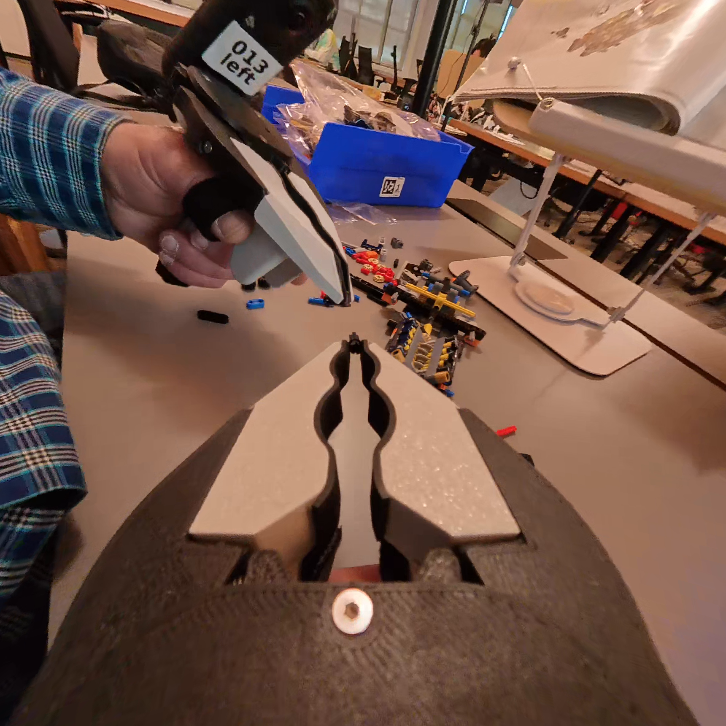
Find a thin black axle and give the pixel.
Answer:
(353,338)

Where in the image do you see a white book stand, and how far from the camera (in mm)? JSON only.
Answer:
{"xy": [565, 317], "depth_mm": 405}

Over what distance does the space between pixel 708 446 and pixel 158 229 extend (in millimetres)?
478

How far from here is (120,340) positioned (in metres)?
0.232

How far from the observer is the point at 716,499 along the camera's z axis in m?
0.254

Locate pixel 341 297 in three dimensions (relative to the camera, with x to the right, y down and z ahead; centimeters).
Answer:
(-1.2, -3.6, 18.9)

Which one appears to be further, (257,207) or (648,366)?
(648,366)

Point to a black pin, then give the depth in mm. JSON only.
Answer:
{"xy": [212, 317], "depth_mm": 266}

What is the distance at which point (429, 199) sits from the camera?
0.617 m

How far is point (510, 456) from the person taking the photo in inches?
3.17

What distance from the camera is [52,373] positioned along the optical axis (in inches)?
6.64

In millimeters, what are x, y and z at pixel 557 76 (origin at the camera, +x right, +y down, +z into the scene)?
(185, -273, 340)

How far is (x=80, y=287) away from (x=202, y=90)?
0.178 meters

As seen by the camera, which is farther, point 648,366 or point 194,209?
point 648,366

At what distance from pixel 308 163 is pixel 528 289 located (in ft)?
1.111

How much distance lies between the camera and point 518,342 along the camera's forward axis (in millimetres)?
356

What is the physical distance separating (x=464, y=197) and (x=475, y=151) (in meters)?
1.801

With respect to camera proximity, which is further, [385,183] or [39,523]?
[385,183]

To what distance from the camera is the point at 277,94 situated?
56.6 cm

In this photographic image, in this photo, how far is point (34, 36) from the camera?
74.6 centimetres
